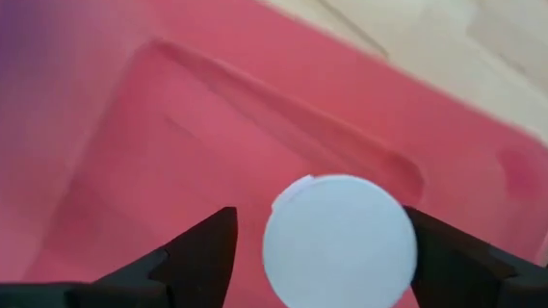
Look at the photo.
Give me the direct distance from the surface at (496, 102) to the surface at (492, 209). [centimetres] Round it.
6 cm or so.
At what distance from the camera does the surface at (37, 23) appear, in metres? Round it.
It's roughly 0.16 m from the lens.
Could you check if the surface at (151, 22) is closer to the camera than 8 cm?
No
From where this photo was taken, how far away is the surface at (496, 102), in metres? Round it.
Roughly 0.17 m from the viewpoint.
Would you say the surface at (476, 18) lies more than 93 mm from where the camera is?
Yes
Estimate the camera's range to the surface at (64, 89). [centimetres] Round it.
It's 16 cm away.
